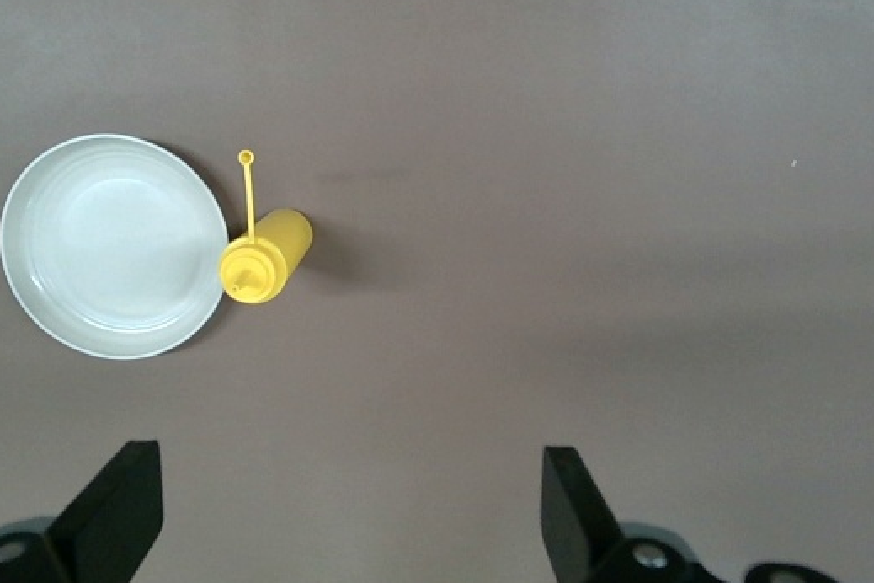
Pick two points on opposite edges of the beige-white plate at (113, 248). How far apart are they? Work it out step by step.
Real size ≈ 19.9 cm
Edges: (101, 358), (123, 135)
Size in pixels = √((123 - 101)² + (358 - 135)²) = 224 px
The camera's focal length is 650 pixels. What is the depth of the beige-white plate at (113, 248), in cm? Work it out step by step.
Distance = focal length × real size / size in pixels = 650 × 19.9 / 224 = 57.7 cm
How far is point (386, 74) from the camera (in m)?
0.557
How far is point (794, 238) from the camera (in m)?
0.581
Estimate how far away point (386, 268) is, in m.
0.584
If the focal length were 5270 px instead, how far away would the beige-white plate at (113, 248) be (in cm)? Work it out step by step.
Distance = focal length × real size / size in pixels = 5270 × 19.9 / 224 = 468.2 cm
